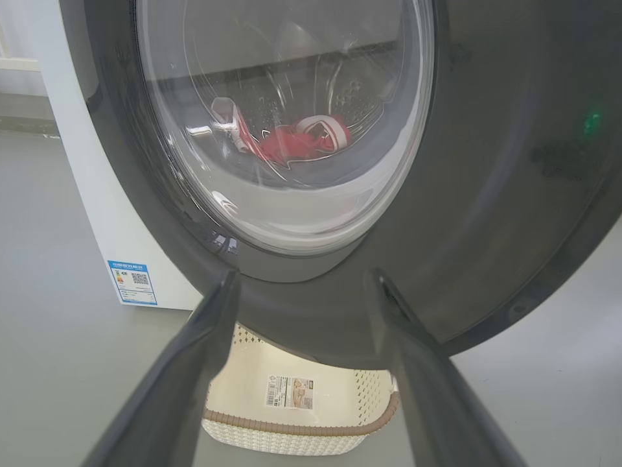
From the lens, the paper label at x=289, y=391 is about 21 inches away.
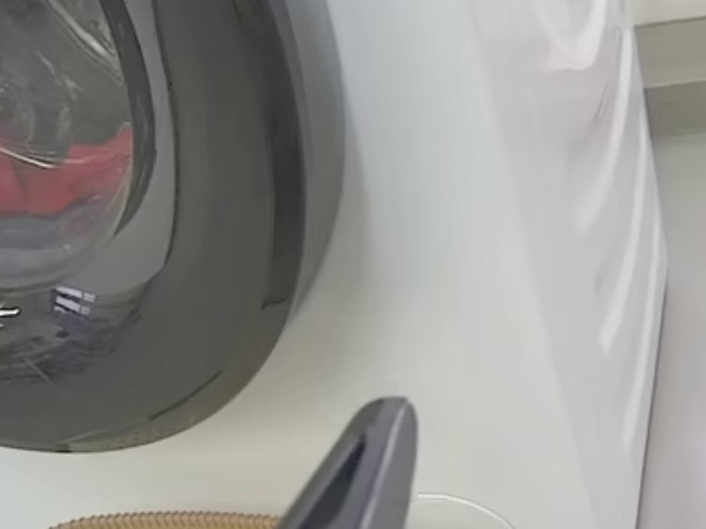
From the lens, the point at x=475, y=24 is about 16 inches away.
